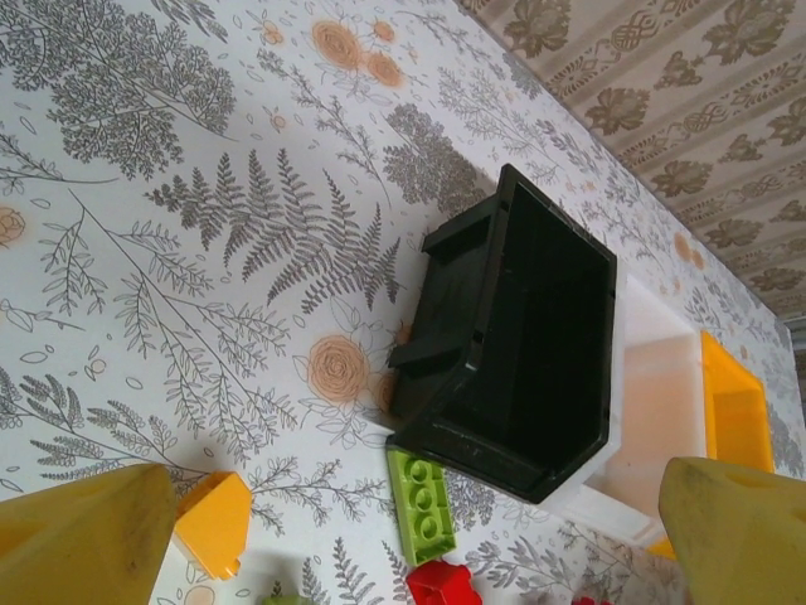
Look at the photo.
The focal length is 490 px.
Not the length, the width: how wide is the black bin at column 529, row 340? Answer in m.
0.132
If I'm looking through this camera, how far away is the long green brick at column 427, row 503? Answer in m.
0.290
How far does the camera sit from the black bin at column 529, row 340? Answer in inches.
15.0
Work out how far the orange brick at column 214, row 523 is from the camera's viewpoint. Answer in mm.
201
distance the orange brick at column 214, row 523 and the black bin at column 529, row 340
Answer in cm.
25.8
